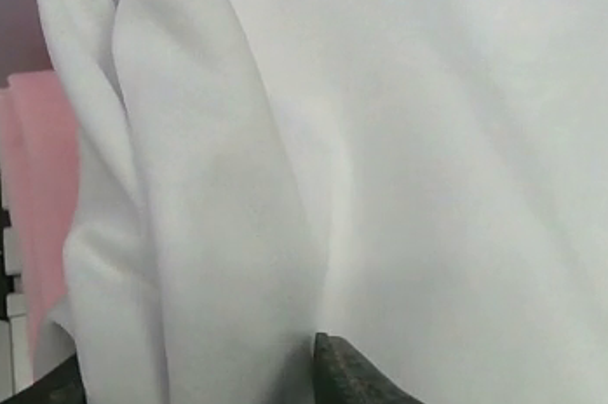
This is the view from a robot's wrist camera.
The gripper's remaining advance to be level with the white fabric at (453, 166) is 4.8cm.
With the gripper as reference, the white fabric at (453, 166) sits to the right.
